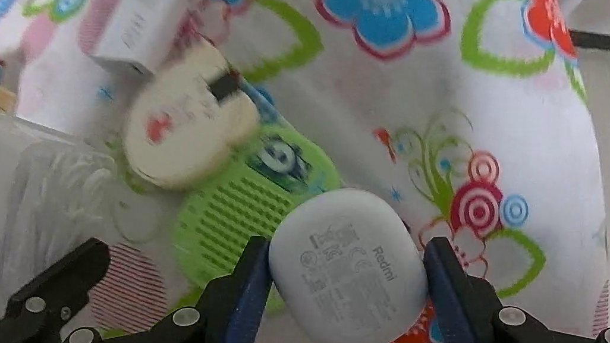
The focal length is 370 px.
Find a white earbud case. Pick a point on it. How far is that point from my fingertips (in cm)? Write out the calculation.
Where the fingertips would meet: at (351, 254), depth ≈ 12.9 cm
White earbud case: at (348, 273), depth ≈ 10.3 cm
Forward = object depth - fingertip depth = 10.3 - 12.9 = -2.6 cm
Right of the fingertips ≈ -0.1 cm
Down from the fingertips ≈ -0.2 cm
Total distance = √(forward² + right² + down²) = √((-2.6)² + (-0.1)² + (-0.2)²) = 2.6 cm
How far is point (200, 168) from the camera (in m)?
0.169
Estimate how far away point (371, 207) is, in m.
0.109
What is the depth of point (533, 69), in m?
0.196
